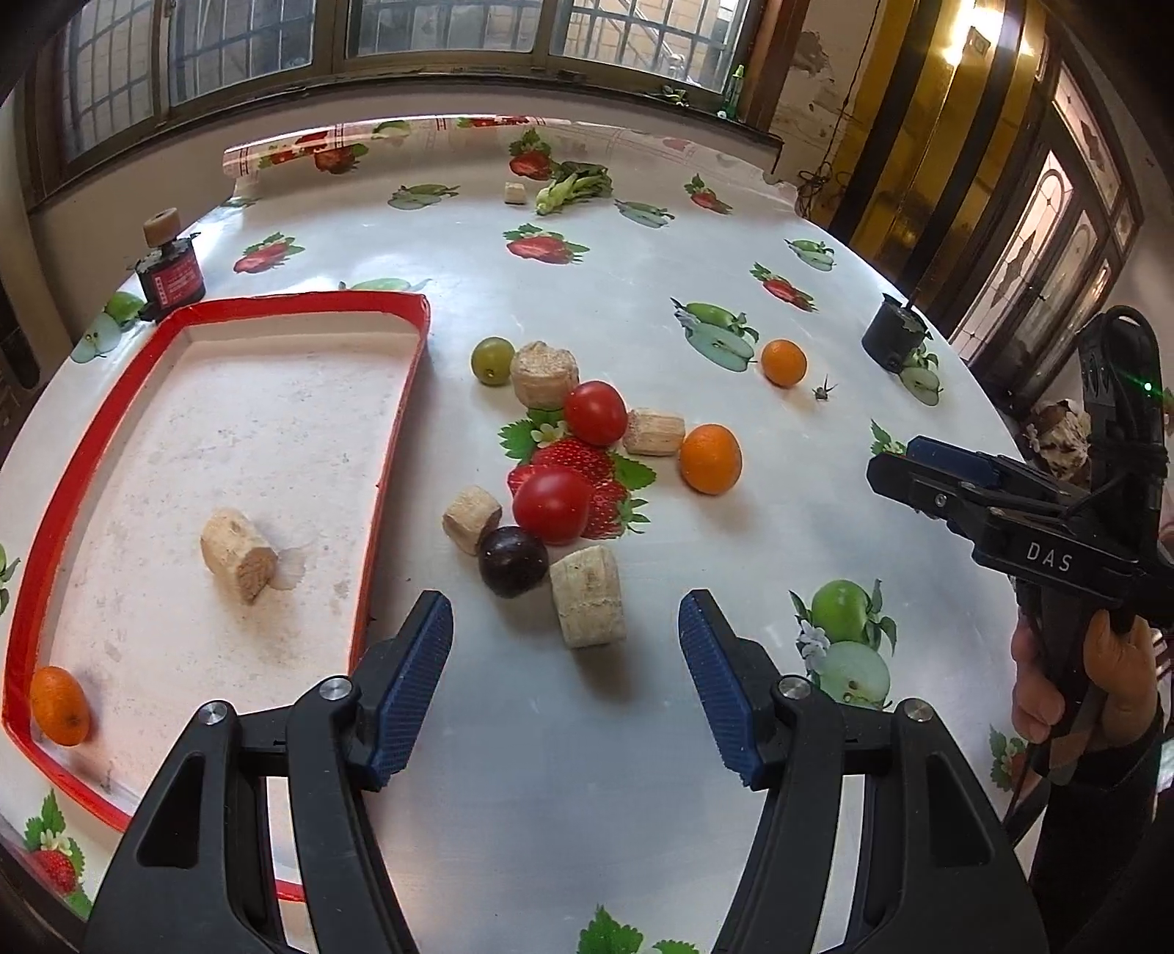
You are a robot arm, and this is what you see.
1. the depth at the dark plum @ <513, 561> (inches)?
approximately 6.7 in
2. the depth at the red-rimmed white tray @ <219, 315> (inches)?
approximately 9.0 in
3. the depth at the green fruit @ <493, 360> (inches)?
approximately 9.4 in
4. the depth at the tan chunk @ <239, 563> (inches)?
approximately 5.5 in
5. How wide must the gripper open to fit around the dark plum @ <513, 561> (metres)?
approximately 0.027 m
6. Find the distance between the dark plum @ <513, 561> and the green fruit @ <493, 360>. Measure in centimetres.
approximately 12.0 cm
